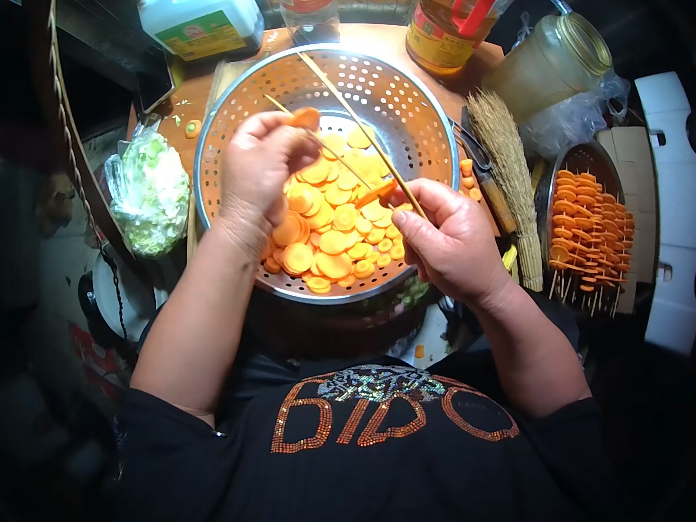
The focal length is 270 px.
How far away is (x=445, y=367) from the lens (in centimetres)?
40.5

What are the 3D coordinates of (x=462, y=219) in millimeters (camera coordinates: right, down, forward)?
(88, -31, 191)

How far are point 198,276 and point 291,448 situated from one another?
15.9 cm

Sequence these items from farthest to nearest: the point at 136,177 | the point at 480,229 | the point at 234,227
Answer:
1. the point at 136,177
2. the point at 234,227
3. the point at 480,229

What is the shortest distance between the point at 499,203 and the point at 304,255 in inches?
12.51

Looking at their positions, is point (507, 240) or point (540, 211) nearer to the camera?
point (540, 211)

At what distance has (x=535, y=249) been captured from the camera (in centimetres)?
38.3

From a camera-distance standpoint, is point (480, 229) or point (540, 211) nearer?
point (480, 229)

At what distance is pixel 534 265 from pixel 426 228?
327mm

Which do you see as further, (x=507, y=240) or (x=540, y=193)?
(x=507, y=240)

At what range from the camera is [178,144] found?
0.383m

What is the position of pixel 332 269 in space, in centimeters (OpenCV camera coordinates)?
(-2.1, 1.1, 36.0)

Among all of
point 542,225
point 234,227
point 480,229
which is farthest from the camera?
point 542,225

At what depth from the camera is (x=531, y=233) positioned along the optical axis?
0.374 meters

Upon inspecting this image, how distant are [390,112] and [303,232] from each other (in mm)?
222

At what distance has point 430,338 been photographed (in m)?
0.731

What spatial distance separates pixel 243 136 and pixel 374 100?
220mm

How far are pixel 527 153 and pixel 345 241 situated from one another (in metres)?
0.461

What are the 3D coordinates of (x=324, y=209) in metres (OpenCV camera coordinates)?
(-0.034, -0.075, 0.385)

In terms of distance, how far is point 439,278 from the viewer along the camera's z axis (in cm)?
19.8

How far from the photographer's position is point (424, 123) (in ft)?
1.047

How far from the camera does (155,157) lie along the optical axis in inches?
12.67

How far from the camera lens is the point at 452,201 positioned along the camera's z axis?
0.197 metres
